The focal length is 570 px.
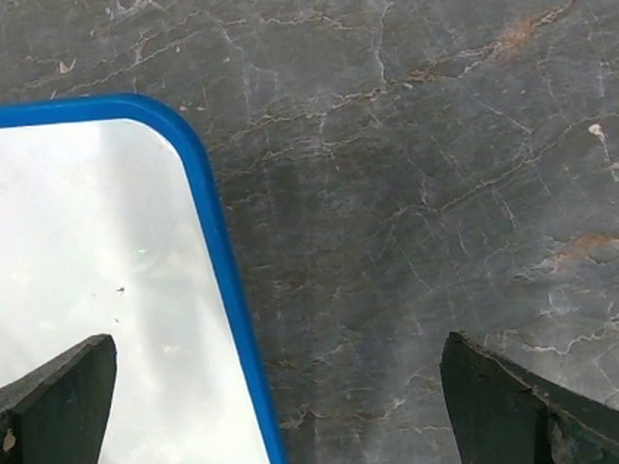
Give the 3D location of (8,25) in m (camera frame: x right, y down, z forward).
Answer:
(-0.184, -0.126, 0.351)

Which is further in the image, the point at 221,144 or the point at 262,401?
the point at 221,144

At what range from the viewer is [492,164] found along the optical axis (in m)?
0.268

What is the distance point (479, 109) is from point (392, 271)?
85mm

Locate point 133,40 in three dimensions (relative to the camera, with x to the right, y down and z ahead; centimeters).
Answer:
(-9.9, -10.7, 32.5)

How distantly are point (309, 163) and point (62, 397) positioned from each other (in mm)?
200

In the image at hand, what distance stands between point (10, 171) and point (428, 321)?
18.5 centimetres

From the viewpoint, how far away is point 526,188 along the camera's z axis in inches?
10.34

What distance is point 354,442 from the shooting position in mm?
271

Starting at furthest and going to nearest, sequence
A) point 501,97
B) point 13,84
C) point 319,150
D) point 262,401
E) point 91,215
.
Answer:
point 13,84 → point 319,150 → point 501,97 → point 262,401 → point 91,215

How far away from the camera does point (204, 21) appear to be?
314 millimetres

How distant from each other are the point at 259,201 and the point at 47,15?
0.587 feet

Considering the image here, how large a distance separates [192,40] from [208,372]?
196 mm

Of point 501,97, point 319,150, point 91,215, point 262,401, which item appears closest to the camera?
point 91,215

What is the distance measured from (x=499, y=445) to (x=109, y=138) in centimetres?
12.1

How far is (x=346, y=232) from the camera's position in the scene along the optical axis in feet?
0.927

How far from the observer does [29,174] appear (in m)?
0.168

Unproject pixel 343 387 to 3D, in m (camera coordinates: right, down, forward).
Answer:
(0.016, 0.076, 0.275)

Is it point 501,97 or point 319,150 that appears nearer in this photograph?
point 501,97

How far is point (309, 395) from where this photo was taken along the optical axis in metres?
0.279

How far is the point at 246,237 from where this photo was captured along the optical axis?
0.970 feet

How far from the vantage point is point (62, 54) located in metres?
0.338
